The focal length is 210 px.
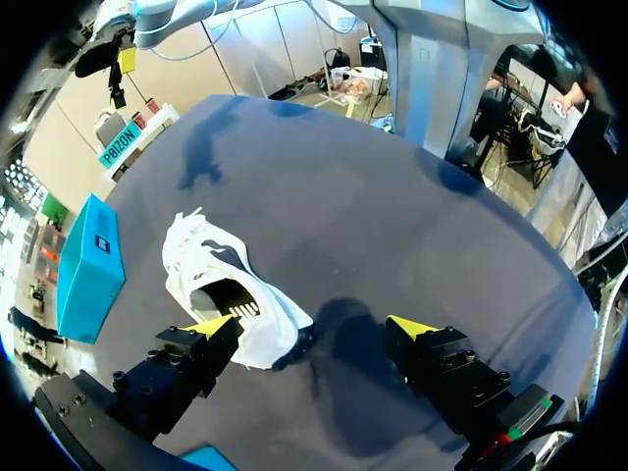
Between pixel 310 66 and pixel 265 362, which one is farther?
pixel 310 66

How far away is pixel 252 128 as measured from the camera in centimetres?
47.2

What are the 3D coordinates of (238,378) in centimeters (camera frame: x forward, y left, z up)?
(22.5, 10.0, -18.8)

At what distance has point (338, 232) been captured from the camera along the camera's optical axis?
29.4cm

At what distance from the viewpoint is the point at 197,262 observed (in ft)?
0.664

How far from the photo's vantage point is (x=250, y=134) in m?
0.458

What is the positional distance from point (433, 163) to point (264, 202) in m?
0.316

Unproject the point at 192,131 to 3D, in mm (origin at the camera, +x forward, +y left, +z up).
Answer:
(572, 422, 384)

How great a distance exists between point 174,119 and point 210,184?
1429mm

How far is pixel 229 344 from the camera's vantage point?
8.8 centimetres

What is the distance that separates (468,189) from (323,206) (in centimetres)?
26.2

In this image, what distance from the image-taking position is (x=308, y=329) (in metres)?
0.242

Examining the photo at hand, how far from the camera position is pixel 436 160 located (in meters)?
0.319

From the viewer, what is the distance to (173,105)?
4.428 ft

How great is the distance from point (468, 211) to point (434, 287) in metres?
0.148

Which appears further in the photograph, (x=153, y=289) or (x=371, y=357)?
(x=153, y=289)

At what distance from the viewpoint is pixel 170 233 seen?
0.283 m

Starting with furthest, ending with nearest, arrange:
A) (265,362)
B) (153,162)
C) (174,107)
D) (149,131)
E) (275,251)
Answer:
1. (174,107)
2. (149,131)
3. (153,162)
4. (275,251)
5. (265,362)

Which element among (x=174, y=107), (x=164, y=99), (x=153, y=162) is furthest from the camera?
(x=174, y=107)

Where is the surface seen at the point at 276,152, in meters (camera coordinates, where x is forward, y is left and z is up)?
(0.401, 0.075, 0.183)

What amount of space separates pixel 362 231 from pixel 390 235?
1.56 inches

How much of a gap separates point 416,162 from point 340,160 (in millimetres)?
141
